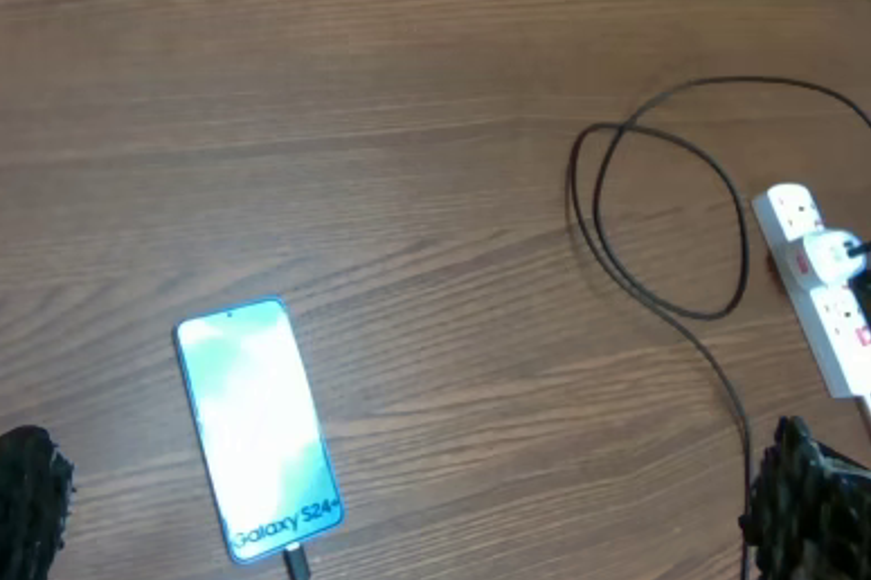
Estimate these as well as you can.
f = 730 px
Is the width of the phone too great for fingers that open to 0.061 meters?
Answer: Yes.
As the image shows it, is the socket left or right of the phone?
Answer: Right.
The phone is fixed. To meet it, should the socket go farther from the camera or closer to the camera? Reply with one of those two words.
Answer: Closer.
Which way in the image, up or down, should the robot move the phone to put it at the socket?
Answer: Up.
